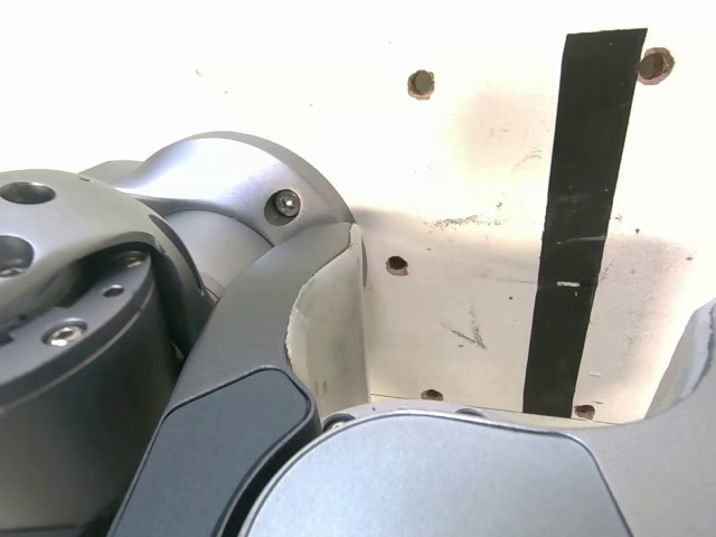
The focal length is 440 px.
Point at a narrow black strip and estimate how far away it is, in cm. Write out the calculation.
Pixel: (580, 224)
Edges: (546, 213), (607, 225)
Size in pixels = sqrt((607 - 546)^2 + (225 - 213)^2) = 62 px
Actual size ≈ 2.0 cm
Depth = focal length * actual size / size in pixels = 440 * 2.0 / 62 = 14.2 cm
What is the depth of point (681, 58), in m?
0.117
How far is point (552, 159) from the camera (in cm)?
13.8
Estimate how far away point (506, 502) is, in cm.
4.9
